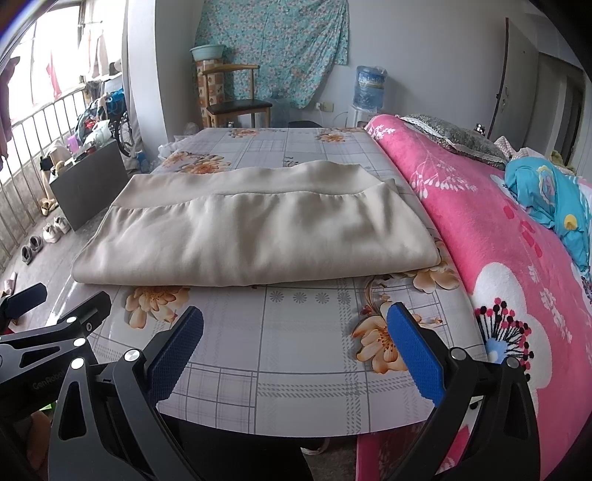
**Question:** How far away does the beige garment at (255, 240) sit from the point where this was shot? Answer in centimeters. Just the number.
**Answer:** 24.8

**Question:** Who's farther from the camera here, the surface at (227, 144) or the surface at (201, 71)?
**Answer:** surface at (201, 71)

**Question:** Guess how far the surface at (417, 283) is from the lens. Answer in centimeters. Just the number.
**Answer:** 25.0

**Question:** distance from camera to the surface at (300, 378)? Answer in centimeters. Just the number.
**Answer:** 18.3

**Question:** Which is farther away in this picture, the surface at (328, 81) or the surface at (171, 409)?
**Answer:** surface at (328, 81)

